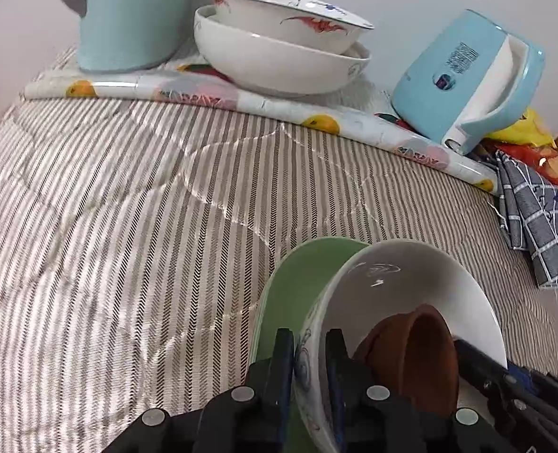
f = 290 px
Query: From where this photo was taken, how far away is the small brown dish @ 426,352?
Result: 12 cm
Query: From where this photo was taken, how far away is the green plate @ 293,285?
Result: 15 cm
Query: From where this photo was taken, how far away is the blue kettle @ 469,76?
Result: 26 cm
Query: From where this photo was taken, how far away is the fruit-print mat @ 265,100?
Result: 25 cm
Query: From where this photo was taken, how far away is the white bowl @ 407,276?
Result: 14 cm
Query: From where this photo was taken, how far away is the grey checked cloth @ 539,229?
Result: 26 cm
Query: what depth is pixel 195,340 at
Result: 15 cm
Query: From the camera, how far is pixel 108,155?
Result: 20 cm
